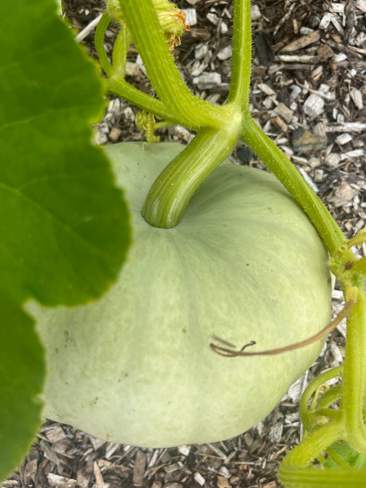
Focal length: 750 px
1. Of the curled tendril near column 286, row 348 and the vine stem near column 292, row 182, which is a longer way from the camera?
vine stem
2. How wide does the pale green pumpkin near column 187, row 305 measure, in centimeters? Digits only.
25.2
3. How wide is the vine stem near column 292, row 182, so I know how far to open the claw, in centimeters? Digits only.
1.8
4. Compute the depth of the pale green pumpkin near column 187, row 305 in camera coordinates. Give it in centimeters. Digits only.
59.6
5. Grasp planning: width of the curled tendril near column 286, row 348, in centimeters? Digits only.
0.3
